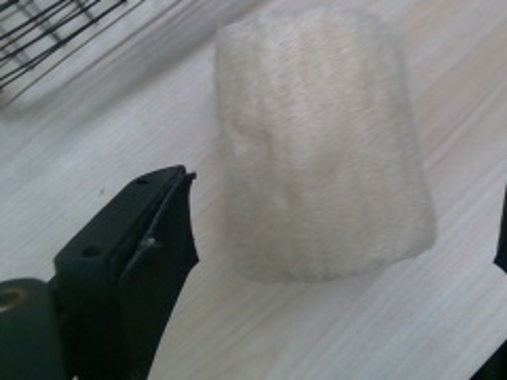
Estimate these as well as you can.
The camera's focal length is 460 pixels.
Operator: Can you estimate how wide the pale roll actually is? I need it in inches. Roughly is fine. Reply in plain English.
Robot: Side to side, the width of the pale roll is about 2 inches.
